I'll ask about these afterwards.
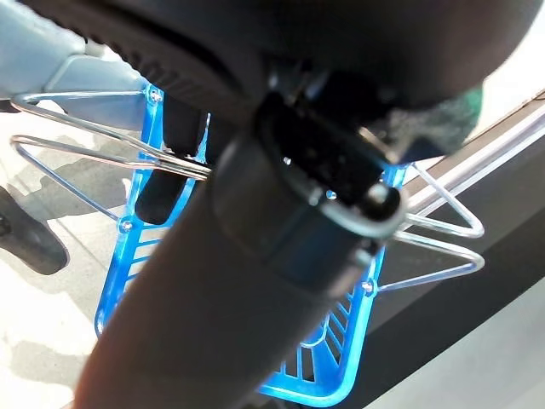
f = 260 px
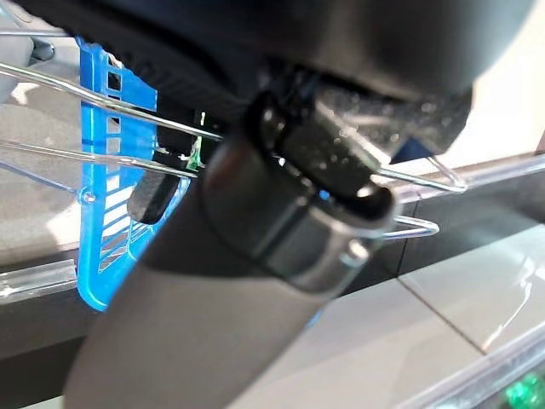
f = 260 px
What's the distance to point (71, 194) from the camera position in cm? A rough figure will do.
49
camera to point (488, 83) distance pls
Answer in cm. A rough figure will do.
71
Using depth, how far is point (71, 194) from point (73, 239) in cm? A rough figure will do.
10
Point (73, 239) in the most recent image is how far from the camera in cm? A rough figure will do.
53
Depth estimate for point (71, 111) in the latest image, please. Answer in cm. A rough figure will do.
43
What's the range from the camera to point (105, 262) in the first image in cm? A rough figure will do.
44
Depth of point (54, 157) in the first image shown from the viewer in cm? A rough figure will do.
40
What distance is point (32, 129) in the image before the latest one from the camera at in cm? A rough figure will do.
38
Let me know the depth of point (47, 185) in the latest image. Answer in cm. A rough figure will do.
47
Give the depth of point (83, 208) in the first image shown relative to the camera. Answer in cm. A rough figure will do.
42
